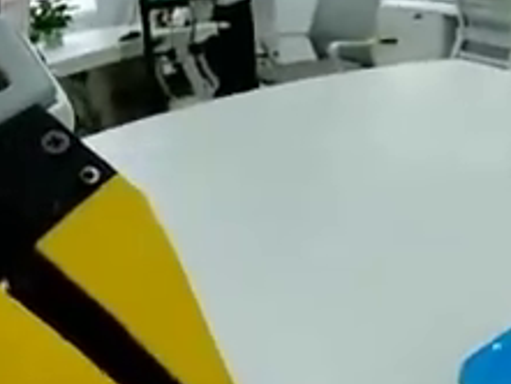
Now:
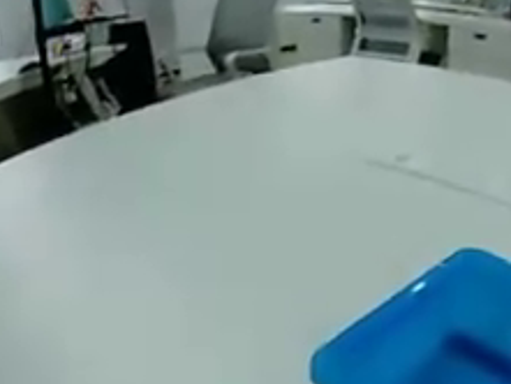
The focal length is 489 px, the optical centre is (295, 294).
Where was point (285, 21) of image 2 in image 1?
[387, 15]
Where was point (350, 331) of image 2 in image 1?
[494, 344]
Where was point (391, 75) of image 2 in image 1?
[501, 84]
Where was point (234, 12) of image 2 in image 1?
[338, 1]
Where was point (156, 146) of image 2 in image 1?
[273, 131]
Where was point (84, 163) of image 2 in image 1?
[199, 139]
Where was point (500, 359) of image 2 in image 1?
out of view
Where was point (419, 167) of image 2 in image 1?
out of view
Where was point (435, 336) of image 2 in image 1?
out of view
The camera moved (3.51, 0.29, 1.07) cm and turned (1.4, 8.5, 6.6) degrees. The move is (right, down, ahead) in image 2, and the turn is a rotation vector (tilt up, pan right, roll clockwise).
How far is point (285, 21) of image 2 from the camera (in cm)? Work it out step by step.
Same point in image 1: (387, 15)
Lens distortion: too large to triangulate
Depth by eye ≈ 287.6 cm
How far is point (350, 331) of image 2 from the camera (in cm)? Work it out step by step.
Same point in image 1: (494, 344)
Lens distortion: too large to triangulate
Depth by eye ≈ 19.6 cm
